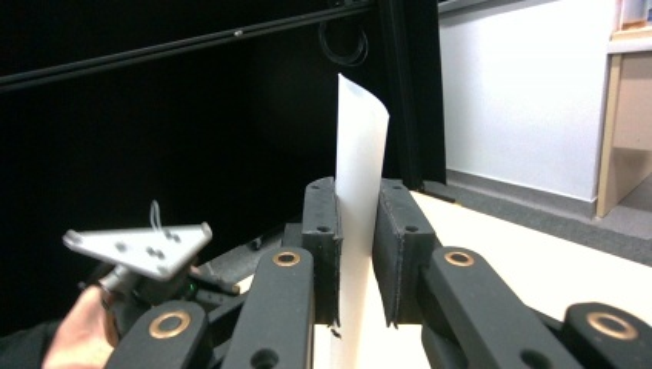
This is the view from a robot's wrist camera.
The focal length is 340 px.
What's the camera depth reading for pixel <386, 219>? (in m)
From where the picture was taken, pixel <386, 219> is about 0.08 m away.
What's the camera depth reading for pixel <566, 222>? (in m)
From where the picture was taken, pixel <566, 222> is about 1.44 m away.
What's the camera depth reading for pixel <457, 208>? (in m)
From where the picture was taken, pixel <457, 208> is about 0.64 m away.
